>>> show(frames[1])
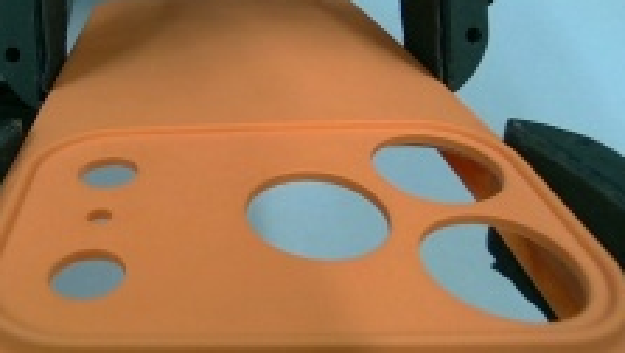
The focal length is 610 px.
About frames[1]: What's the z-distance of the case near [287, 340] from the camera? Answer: 2.3 inches.
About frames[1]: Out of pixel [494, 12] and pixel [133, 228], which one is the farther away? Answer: My answer is pixel [494, 12].
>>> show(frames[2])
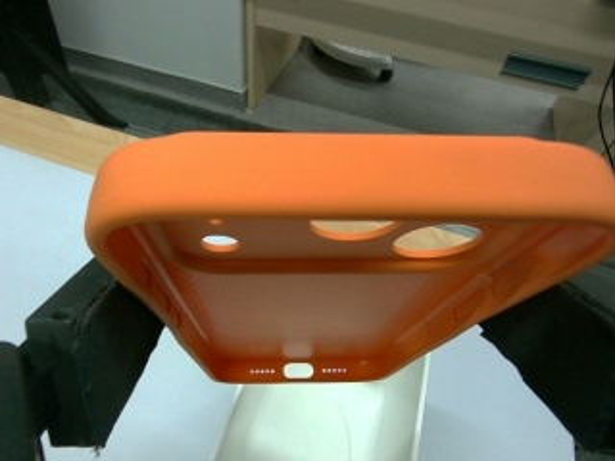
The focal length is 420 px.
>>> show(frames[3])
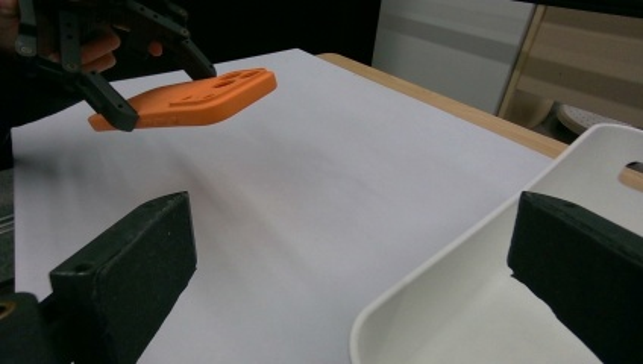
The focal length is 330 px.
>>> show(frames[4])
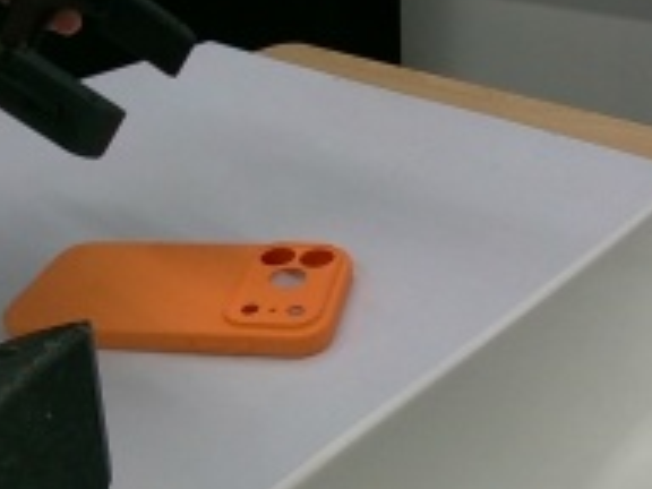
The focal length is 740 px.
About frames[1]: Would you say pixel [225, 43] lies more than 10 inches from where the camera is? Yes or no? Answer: No.
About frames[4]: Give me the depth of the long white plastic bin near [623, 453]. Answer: It's about 9.1 inches away.
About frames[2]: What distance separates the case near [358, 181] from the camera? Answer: It's roughly 1.9 inches from the lens.
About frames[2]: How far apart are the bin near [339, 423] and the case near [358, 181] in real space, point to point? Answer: Just about 11.4 inches.
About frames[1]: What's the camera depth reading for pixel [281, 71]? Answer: Maybe 4.3 inches.
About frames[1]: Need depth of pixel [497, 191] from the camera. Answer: The depth is 3.3 inches.
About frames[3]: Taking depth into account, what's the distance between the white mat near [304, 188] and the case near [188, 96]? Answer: Approximately 5.7 inches.
